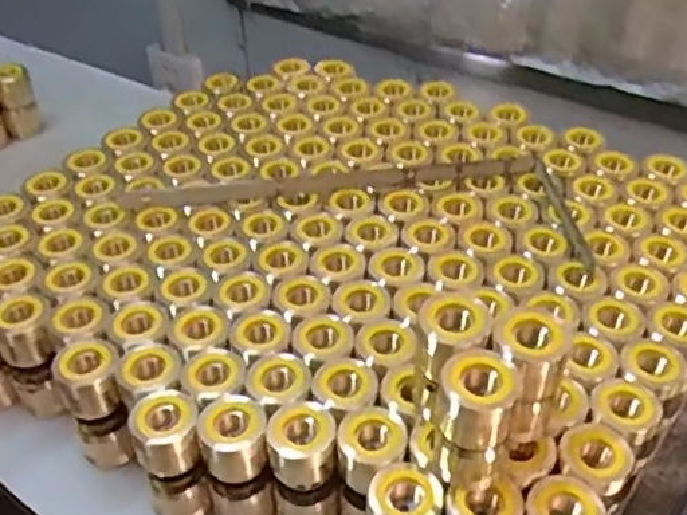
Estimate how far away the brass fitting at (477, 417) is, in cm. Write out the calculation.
Opposite edges: (486, 349), (458, 484)
Actual size ~ 7.4 cm
Apparent size = sqrt((486 - 458)**2 + (484 - 349)**2) = 138 px
Focal length ~ 790 px
Depth = focal length * actual size / apparent size = 790 * 7.4 / 138 = 42.4 cm
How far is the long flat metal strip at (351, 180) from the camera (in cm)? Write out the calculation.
Opposite edges: (121, 203), (535, 163)
Actual size ~ 33.8 cm
Apparent size = sqrt((535 - 121)**2 + (203 - 163)**2) = 416 px
Depth = focal length * actual size / apparent size = 790 * 33.8 / 416 = 64.2 cm
